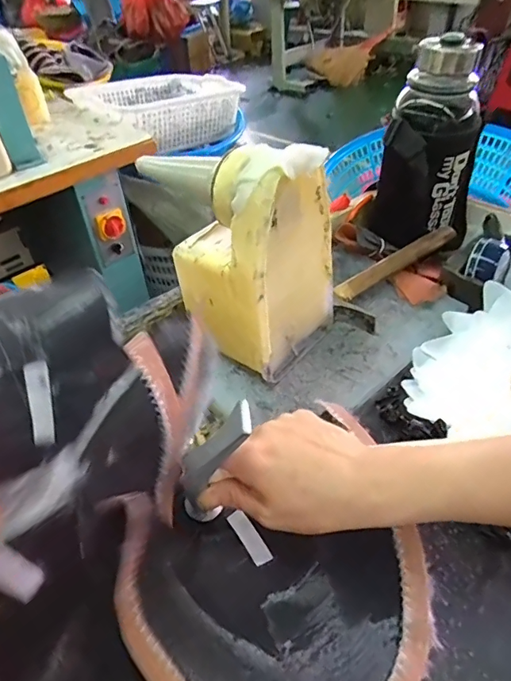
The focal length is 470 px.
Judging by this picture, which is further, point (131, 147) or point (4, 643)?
point (131, 147)

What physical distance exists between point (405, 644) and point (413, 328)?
1.022ft

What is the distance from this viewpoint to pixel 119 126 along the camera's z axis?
3.932ft

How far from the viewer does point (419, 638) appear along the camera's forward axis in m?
0.288

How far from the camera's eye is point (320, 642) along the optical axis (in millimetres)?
292

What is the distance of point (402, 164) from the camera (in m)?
0.551

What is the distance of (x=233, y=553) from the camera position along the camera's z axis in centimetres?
33.5

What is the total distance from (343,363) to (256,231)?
0.601ft

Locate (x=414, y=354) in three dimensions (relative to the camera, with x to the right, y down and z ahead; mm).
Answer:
(162, 14, 475)

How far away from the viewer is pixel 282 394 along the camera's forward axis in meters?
0.453

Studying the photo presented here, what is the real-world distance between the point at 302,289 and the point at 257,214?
122 millimetres

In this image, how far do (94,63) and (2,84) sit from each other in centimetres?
180.2

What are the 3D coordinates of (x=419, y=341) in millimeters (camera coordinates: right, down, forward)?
(173, 1, 492)

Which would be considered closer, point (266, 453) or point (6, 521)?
point (6, 521)

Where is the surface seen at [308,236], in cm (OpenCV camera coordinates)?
(4.9, -9.6, 43.4)

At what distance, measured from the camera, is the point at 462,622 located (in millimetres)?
305

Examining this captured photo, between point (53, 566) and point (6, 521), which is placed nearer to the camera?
point (6, 521)

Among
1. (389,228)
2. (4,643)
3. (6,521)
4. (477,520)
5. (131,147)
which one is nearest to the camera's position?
(6,521)

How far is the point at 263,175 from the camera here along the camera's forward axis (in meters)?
0.350

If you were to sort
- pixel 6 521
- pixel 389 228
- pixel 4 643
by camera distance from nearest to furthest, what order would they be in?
pixel 6 521 < pixel 4 643 < pixel 389 228

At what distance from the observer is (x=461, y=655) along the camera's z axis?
291 millimetres

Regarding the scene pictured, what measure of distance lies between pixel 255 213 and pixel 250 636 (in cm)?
29.3

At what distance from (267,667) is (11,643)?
0.145 m
